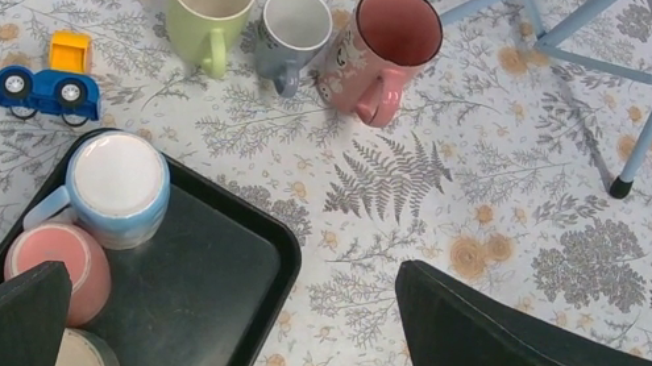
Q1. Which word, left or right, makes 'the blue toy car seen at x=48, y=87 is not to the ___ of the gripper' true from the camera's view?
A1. right

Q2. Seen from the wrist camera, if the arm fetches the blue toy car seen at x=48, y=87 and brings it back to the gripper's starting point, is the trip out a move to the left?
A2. yes

